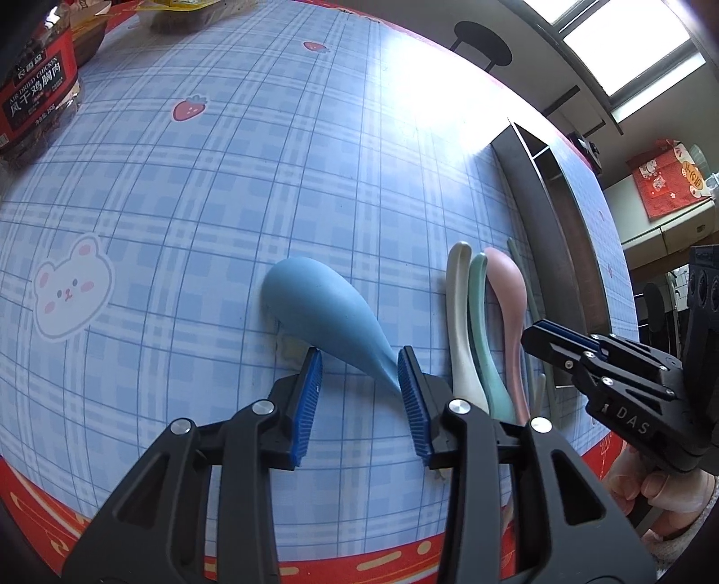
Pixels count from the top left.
- the blue spoon near x=318, y=307 measured length (inches): 2.6
- estimated depth of the blue spoon near x=318, y=307 (inches): 4.7
- breadth of the blue spoon near x=318, y=307 (inches): 1.2
